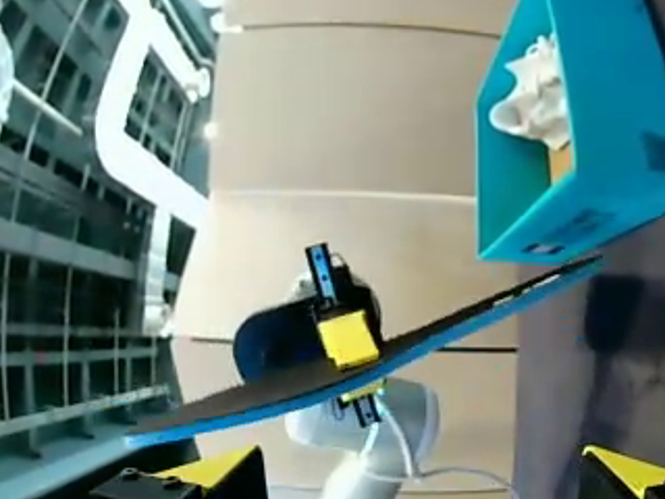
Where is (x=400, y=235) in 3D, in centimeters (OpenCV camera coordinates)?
(28.3, -5.8, 183.0)

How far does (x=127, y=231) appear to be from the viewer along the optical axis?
5916 millimetres

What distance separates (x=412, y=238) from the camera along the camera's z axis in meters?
1.816

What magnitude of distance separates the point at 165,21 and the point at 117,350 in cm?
453.7

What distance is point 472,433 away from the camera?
1612mm

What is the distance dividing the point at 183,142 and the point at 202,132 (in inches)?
12.10

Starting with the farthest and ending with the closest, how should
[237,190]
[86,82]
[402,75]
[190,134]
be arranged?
[190,134]
[86,82]
[237,190]
[402,75]

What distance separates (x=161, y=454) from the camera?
562.7cm

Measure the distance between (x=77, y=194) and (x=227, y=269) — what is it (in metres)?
4.308

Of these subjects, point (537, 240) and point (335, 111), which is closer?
point (537, 240)

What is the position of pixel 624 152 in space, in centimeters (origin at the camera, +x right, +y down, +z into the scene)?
(25.4, -9.4, 32.1)

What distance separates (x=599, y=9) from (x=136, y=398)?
22.838 ft

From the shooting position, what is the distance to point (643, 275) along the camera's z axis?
402mm

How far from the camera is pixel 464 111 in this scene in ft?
6.071

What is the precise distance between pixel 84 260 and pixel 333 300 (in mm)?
5820

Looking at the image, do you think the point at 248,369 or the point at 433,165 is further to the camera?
the point at 433,165

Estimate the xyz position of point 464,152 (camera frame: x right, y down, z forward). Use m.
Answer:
(0.581, -0.447, 1.886)

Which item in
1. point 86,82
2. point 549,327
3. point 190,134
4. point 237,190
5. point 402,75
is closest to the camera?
point 549,327

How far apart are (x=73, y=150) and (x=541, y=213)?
5724mm

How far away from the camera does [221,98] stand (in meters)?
1.955

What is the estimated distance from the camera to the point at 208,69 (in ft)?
18.648

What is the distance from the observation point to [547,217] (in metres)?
0.431
